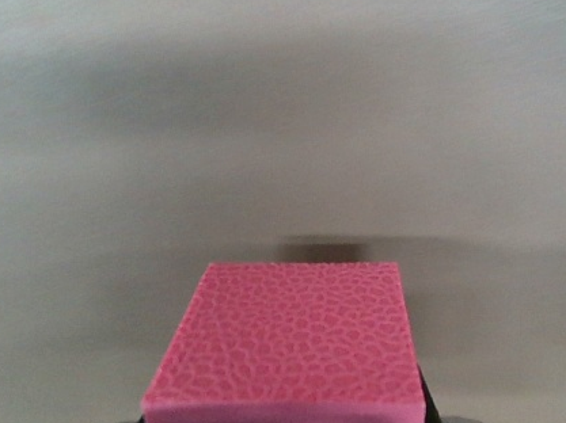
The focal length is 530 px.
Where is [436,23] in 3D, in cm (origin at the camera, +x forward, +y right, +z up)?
(15.1, 4.6, 5.6)

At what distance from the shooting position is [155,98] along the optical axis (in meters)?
0.175

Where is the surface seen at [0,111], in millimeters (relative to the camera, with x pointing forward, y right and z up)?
(187, -96, 34)

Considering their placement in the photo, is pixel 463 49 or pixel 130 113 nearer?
pixel 463 49

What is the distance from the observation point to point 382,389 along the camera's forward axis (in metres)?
0.113

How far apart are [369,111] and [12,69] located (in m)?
0.118

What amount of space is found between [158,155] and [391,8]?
9.0 centimetres

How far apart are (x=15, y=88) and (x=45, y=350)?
0.352 feet

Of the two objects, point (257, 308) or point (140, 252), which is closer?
point (257, 308)

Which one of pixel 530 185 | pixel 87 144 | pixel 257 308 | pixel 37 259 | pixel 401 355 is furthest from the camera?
pixel 37 259

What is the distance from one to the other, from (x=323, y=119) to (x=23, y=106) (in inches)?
4.01

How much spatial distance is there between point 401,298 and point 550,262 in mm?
67

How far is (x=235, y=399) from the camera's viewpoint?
113mm

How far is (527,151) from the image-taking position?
0.160 meters

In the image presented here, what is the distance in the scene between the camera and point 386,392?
0.112 metres

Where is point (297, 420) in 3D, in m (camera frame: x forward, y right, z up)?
(0.113, 0.003, -0.044)

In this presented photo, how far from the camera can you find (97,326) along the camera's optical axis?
0.216m

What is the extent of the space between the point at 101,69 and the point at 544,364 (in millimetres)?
188

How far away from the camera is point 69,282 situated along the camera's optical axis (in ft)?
0.690

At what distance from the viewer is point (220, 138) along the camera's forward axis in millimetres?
177

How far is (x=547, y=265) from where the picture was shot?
0.569 feet

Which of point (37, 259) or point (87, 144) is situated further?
point (37, 259)

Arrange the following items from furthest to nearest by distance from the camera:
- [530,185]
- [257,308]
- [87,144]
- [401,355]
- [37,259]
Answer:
[37,259], [87,144], [530,185], [257,308], [401,355]
